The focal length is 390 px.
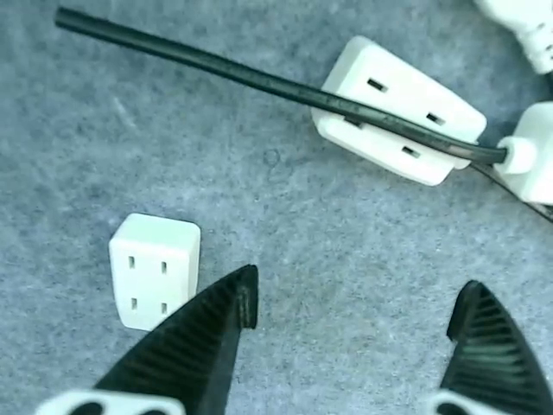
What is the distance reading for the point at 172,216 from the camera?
157mm

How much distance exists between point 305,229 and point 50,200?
0.327 ft

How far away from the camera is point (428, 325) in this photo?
0.201 meters

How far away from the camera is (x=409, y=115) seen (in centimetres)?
12.0

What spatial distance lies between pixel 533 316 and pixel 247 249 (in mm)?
151

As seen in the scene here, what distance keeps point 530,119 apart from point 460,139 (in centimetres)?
2.5

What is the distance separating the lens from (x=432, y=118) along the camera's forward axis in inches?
4.89

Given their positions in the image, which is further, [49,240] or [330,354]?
[330,354]

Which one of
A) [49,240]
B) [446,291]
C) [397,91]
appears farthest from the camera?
[446,291]

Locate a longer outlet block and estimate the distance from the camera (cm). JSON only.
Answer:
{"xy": [397, 113], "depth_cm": 11.9}

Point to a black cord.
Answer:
(215, 65)

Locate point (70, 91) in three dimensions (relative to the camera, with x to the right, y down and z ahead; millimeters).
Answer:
(-70, -38, 127)

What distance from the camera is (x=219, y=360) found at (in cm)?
9.4

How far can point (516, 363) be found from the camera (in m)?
0.086

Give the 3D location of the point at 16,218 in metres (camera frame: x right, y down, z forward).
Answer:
(-0.104, 0.004, 0.151)

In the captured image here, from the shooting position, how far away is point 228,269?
6.88 inches

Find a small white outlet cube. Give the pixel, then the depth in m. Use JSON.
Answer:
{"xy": [156, 269], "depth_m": 0.153}

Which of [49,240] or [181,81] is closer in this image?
[181,81]

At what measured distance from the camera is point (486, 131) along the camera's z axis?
14.5 centimetres

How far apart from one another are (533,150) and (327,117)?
6.7cm
